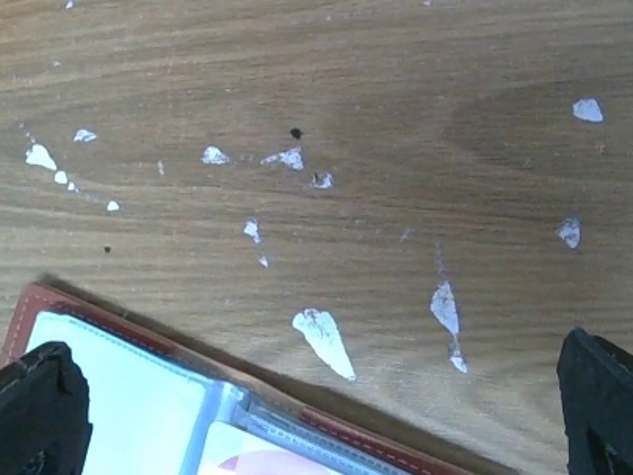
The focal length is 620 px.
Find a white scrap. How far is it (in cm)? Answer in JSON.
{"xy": [315, 325], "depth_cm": 16.9}
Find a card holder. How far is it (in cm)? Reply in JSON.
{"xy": [201, 452], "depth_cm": 16.4}
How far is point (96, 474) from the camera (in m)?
0.17
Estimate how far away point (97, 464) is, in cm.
17.5
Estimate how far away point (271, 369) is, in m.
0.17
